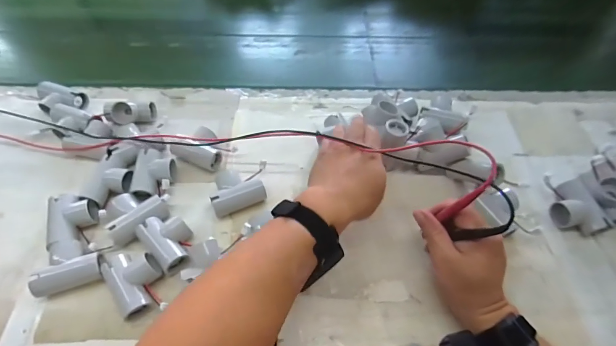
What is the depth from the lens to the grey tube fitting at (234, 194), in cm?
47.8
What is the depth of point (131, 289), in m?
0.385
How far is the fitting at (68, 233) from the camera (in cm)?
43.7
